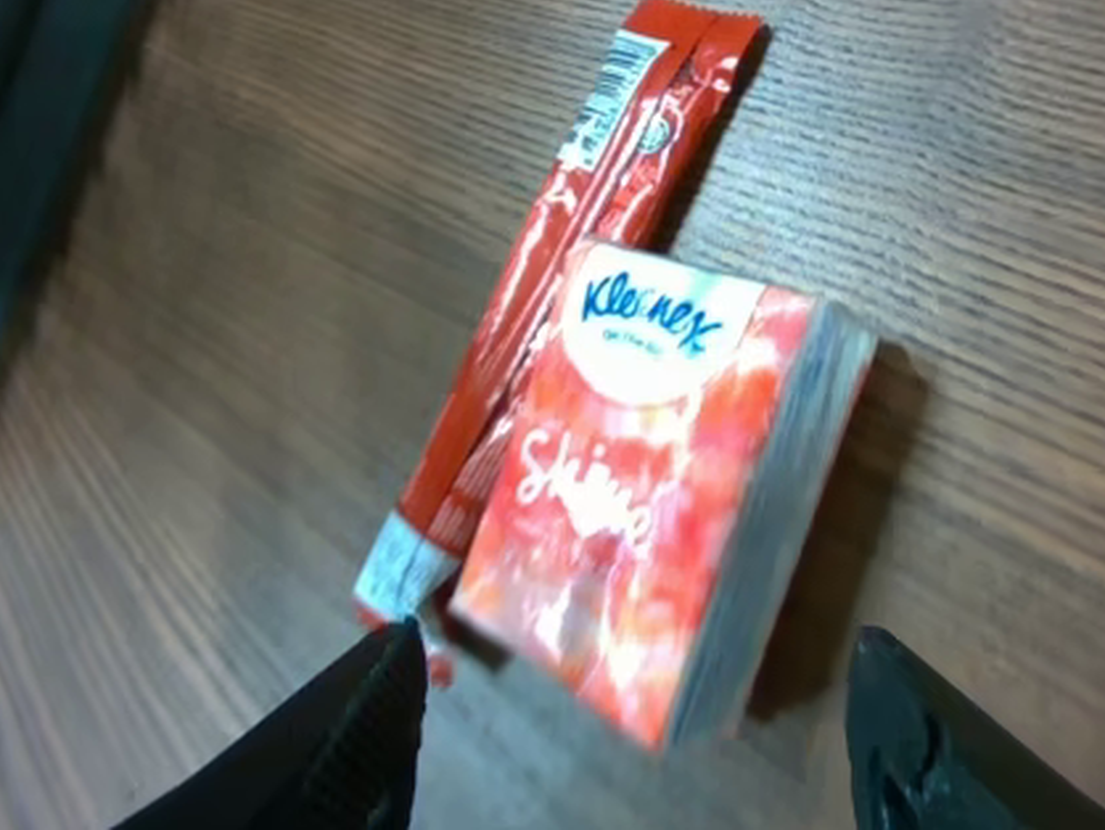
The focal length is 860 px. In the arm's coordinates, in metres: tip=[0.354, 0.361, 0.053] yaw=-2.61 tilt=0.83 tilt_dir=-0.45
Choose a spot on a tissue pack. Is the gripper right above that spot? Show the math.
Tissue pack: pixel (656, 500)
Where the gripper would land: (824, 626)
Offset right in the image ≈ -0.015 m
Offset up in the image ≈ 0.019 m
Image right, in the arm's axes = (cos(yaw), sin(yaw)) = (cos(-2.61), sin(-2.61)) = (-0.862, -0.507)
Image up, in the arm's axes = (-sin(yaw), cos(yaw)) = (0.507, -0.862)
Move = offset right · image right + offset up · image up = -0.015 · (-0.862, -0.507) + 0.019 · (0.507, -0.862) = (0.023, -0.009) m
Target = tip + move = (0.354, 0.361) + (0.023, -0.009) = (0.377, 0.352) m
Distance to move = √(0.023² + (-0.009)²) = 0.025 m
Lined up (within 0.02 m)? 0.025 ≥ 0.02, so no
